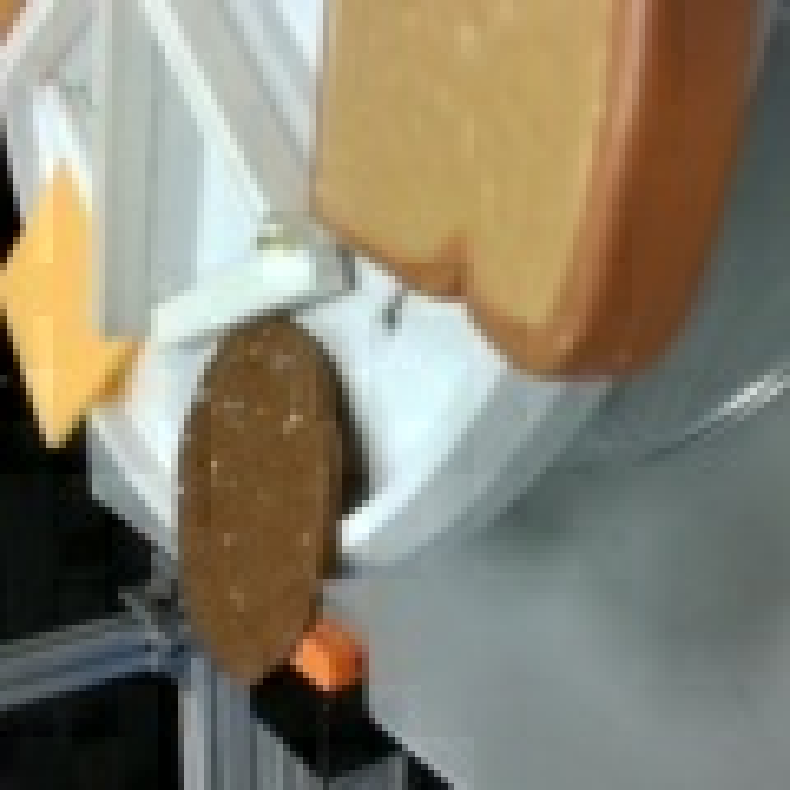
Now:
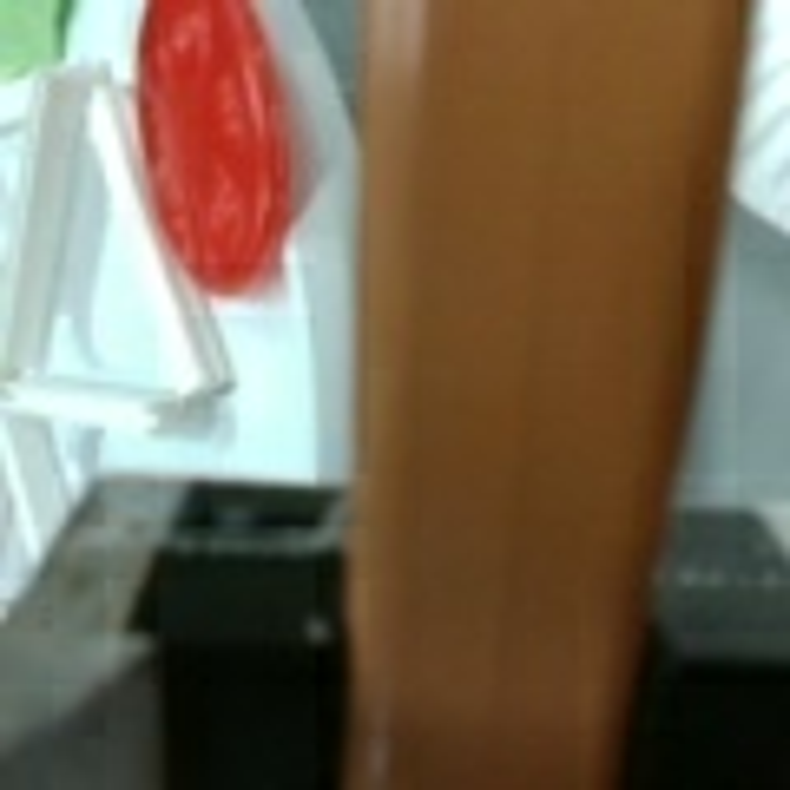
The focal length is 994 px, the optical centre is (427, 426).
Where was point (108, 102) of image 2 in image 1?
out of view
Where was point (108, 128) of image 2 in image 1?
out of view
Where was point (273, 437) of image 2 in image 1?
out of view
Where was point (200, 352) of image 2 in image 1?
out of view
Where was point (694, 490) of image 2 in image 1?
out of view
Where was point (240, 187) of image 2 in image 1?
out of view
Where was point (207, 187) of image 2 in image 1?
out of view
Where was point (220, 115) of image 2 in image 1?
out of view
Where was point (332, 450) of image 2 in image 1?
out of view
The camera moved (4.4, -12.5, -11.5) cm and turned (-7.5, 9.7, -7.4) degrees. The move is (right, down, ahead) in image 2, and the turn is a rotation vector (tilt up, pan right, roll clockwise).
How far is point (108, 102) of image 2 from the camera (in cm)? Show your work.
Same point in image 1: out of view, so can't triangulate
Depth ≈ 23.8 cm
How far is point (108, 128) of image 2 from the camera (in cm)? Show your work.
Same point in image 1: out of view, so can't triangulate
Depth ≈ 23.7 cm
